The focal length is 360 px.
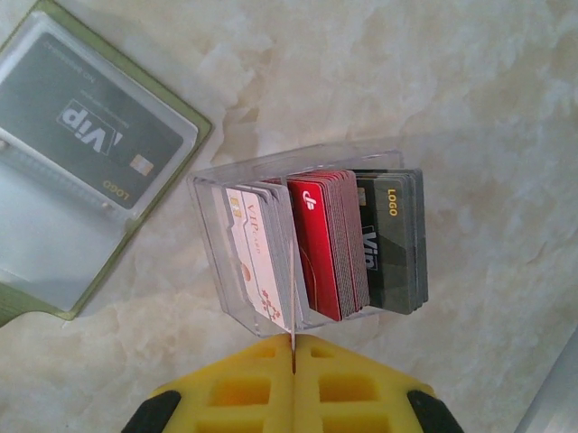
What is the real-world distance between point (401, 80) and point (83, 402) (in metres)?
0.322

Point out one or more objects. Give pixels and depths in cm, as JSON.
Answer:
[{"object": "dark grey credit card", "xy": [99, 135], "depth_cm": 19.6}]

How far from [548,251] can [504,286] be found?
58 mm

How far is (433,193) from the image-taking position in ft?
0.941

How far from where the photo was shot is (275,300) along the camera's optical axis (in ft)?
0.689

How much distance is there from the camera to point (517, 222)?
1.059 feet

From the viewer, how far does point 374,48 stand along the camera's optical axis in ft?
0.785

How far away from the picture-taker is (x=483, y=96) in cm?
27.5

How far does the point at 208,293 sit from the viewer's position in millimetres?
254

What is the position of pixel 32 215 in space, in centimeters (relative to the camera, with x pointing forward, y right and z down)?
(20.0, -14.6, -0.3)

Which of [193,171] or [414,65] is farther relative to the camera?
[414,65]

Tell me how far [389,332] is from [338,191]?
184mm

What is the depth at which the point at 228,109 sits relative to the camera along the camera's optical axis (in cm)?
22.3

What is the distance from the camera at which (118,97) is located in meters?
0.195

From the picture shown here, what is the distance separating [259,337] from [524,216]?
0.261m

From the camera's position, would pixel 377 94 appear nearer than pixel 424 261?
No

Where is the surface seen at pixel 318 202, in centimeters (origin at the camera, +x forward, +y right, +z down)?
(18.6, 1.5, -0.9)

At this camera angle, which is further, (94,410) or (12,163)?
(94,410)
